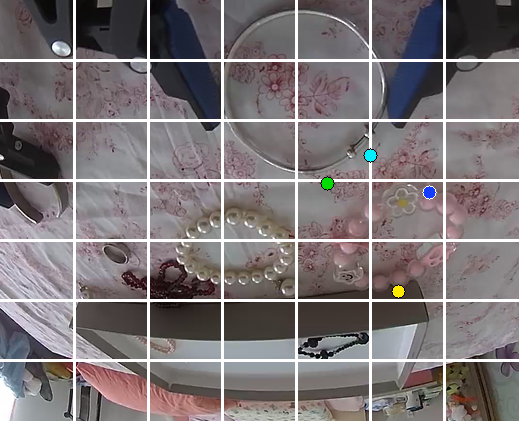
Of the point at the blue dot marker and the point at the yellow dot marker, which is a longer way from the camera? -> the point at the yellow dot marker
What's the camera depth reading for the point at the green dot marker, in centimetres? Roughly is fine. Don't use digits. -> fourteen centimetres
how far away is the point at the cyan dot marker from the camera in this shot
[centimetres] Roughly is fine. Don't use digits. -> thirteen centimetres
